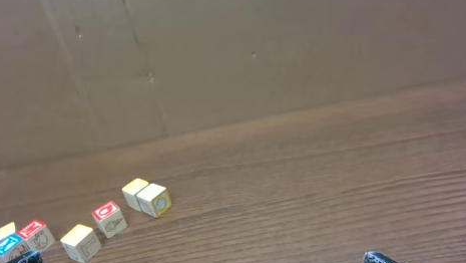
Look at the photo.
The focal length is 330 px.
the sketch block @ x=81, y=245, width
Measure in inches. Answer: Approx. 1.6 inches.
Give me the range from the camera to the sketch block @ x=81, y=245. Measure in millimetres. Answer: Approx. 381 millimetres.
